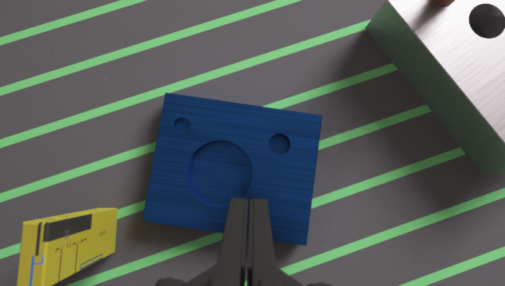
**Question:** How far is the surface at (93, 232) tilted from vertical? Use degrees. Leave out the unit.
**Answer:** 0

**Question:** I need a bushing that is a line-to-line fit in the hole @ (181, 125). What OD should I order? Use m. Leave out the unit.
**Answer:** 0.010

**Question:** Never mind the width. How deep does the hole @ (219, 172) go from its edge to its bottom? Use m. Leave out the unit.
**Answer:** 0.006

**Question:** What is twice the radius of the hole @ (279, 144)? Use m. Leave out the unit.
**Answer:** 0.012

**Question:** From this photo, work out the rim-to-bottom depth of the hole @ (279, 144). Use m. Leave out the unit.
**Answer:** 0.008

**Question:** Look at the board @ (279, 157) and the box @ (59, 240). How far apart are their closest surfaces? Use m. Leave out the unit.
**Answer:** 0.019

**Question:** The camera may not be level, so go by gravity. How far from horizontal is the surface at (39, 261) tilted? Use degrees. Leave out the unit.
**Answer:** 0

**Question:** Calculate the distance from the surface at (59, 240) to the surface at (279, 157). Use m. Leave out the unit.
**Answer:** 0.112

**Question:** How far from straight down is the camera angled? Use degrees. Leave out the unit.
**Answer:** 7

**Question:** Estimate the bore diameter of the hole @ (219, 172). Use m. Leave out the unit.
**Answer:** 0.037

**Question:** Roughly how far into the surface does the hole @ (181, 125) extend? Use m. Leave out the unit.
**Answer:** 0.003

